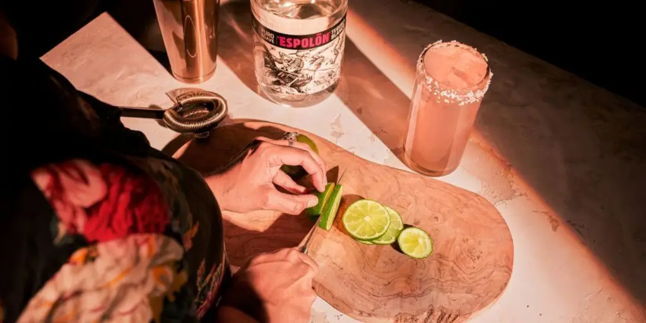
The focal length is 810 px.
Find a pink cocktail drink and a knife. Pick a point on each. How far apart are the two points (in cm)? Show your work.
Pink cocktail drink: pixel (445, 106), depth ≈ 82.1 cm
Knife: pixel (316, 226), depth ≈ 80.0 cm
Difference across the image ≈ 17.7 cm
Depth difference = 82.1 - 80.0 = 2.1 cm
Distance = √(difference across the image² + depth difference²) = √(17.7² + 2.1²) = 17.8 cm
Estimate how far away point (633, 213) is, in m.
0.883
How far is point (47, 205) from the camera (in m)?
0.524
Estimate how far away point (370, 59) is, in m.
1.038
